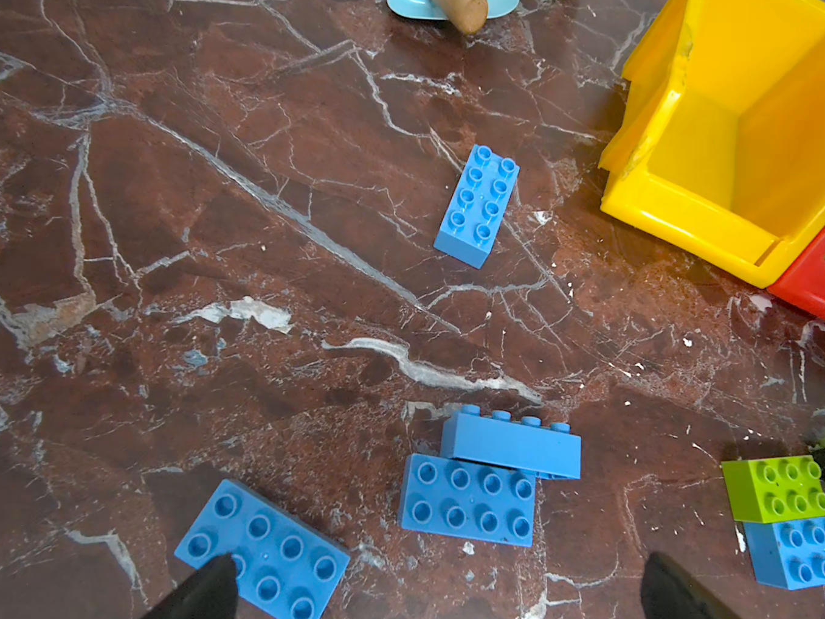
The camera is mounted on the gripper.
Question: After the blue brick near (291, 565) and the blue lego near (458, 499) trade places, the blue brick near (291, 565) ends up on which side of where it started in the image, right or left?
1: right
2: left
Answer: 1

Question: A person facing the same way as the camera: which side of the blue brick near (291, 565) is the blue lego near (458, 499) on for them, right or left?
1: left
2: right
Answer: 2

